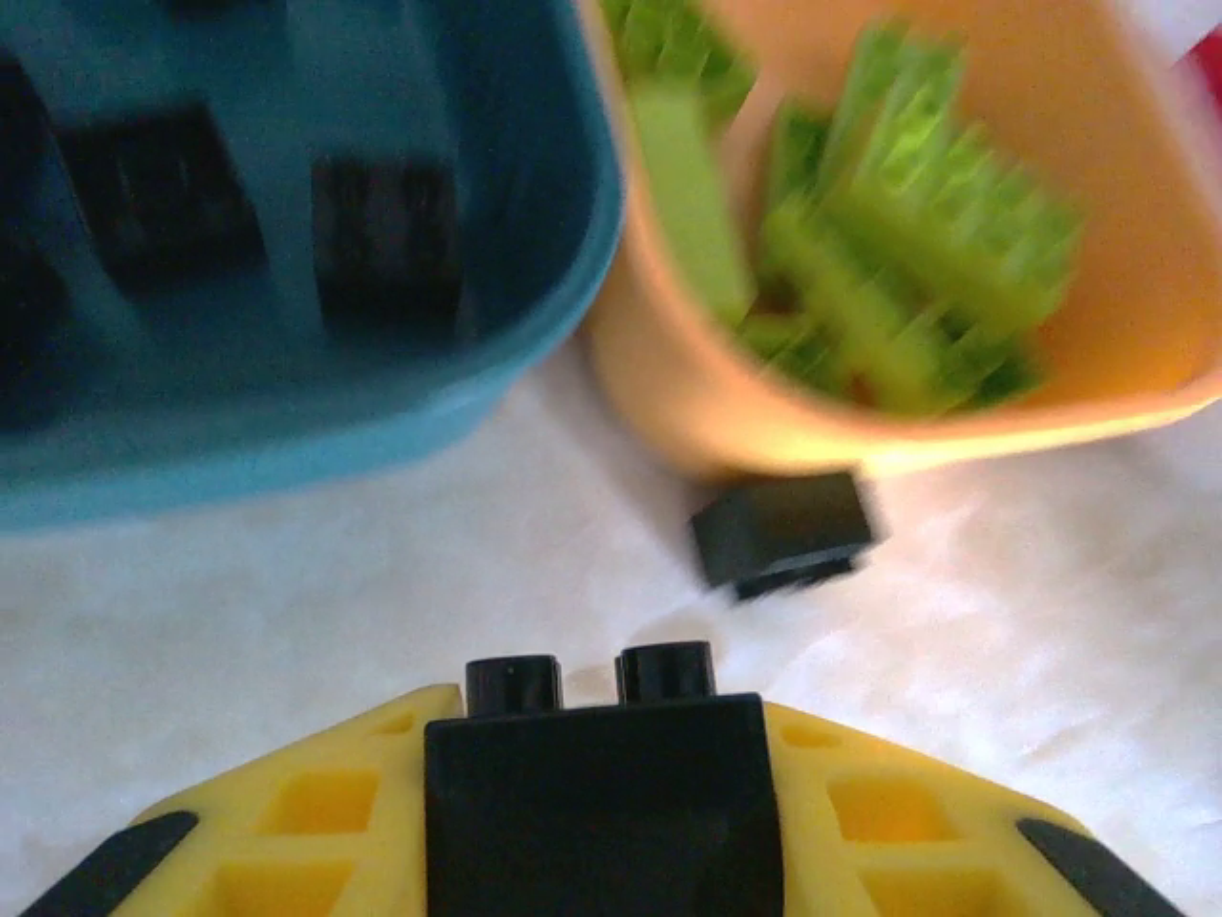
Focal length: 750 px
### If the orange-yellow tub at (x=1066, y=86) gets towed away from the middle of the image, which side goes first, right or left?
right

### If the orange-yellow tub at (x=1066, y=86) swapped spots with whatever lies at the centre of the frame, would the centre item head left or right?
right

